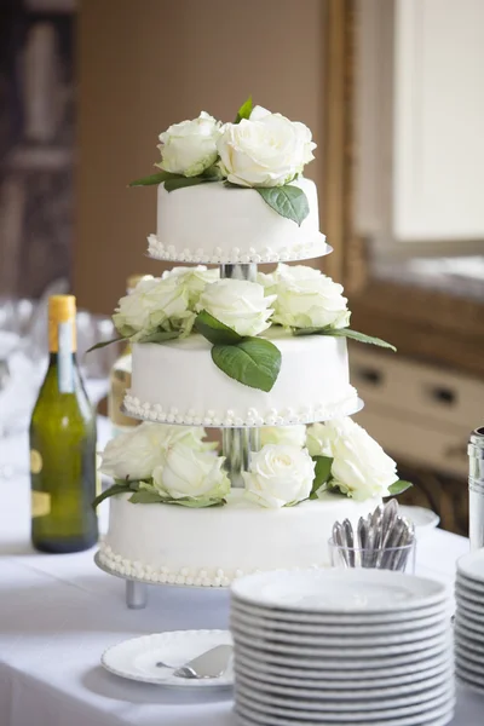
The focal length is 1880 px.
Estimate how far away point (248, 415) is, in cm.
203.8
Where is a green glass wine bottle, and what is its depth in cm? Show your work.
Pixel: (62, 445)
Endpoints: (62, 295), (64, 552)
Apparent size = √((64 - 62)² + (552 - 295)²) = 257 px
Physical size ≈ 32.0 cm
Distance from the camera = focal length × physical size / apparent size = 1880 × 32.0 / 257 = 234.1 cm
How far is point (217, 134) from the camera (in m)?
2.061
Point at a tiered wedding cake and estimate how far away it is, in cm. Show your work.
Pixel: (237, 370)
Endpoints: (223, 585), (248, 102)
Apparent size = √((248 - 223)² + (585 - 102)²) = 484 px
Physical size ≈ 53.0 cm
Distance from the camera = focal length × physical size / apparent size = 1880 × 53.0 / 484 = 205.9 cm
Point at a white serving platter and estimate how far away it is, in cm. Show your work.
Pixel: (170, 654)
Endpoints: (101, 660), (230, 664)
Apparent size = √((230 - 101)² + (664 - 660)²) = 129 px
Physical size ≈ 13.1 cm
Distance from the camera = focal length × physical size / apparent size = 1880 × 13.1 / 129 = 190.9 cm
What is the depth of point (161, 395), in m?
2.070
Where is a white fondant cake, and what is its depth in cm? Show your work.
Pixel: (222, 539)
Endpoints: (101, 548), (379, 502)
Apparent size = √((379 - 101)² + (548 - 502)²) = 282 px
Physical size ≈ 30.6 cm
Distance from the camera = focal length × physical size / apparent size = 1880 × 30.6 / 282 = 204.0 cm
